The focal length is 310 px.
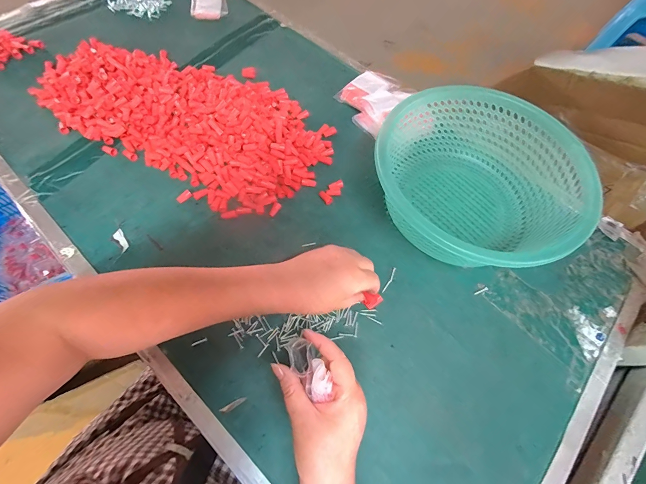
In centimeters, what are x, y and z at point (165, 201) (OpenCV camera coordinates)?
(-23.7, -6.1, 46.5)

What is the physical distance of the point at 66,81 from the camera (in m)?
0.525

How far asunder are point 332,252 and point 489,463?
0.283 m

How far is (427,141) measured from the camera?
509mm

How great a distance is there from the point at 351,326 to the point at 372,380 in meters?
0.067

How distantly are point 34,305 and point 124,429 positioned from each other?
9.48 inches

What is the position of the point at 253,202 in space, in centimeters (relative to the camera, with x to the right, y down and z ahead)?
(-10.3, -5.9, 46.1)

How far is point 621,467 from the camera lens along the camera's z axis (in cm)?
33.0

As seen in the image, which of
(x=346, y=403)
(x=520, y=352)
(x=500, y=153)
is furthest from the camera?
(x=500, y=153)

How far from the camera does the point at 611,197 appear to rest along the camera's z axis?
786 mm

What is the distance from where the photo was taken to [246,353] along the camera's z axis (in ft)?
1.231

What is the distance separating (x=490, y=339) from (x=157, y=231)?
47.4 centimetres

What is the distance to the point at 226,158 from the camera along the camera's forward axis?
1.592ft

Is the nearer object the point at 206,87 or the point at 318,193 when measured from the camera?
the point at 318,193

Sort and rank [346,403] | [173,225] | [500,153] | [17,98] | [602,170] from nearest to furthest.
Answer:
[346,403] < [173,225] < [500,153] < [17,98] < [602,170]

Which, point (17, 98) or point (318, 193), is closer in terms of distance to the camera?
point (318, 193)

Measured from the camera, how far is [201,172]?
1.588 feet

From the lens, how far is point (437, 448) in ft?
1.119

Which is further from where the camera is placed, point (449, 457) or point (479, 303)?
point (479, 303)

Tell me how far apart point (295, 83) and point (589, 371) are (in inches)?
25.46

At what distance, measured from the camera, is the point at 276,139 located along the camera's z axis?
0.483m

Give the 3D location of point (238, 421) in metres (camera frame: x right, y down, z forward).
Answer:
(-0.094, 0.199, 0.344)

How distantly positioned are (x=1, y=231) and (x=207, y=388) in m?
1.537
